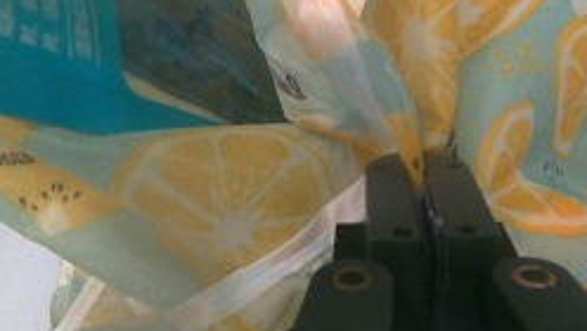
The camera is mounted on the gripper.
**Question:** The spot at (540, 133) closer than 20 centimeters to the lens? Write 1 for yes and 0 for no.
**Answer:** 1

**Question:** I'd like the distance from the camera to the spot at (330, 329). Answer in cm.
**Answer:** 6.1 centimeters.

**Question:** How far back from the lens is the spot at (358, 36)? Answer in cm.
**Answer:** That's 10.7 centimeters.

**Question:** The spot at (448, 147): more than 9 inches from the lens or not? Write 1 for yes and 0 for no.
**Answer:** 0

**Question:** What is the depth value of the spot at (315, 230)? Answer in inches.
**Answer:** Maybe 5.1 inches.

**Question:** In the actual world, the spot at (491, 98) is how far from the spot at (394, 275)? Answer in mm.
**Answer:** It comes to 65 millimeters.

